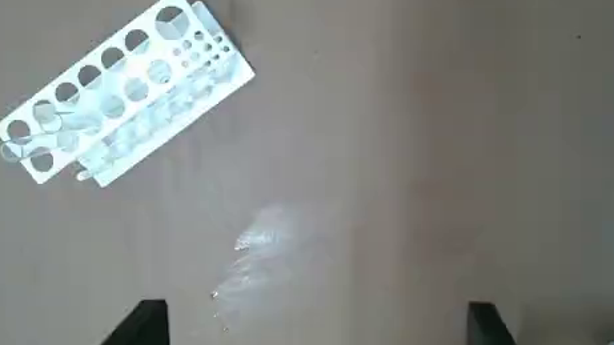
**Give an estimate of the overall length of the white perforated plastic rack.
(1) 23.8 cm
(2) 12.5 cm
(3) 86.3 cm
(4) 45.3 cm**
1

